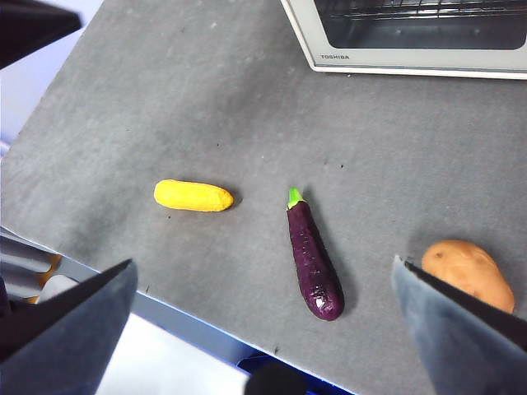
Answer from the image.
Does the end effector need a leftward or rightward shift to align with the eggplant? right
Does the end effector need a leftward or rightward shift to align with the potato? right
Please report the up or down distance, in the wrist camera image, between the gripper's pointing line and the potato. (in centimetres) down by 11.7
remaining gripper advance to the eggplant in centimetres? 25.5
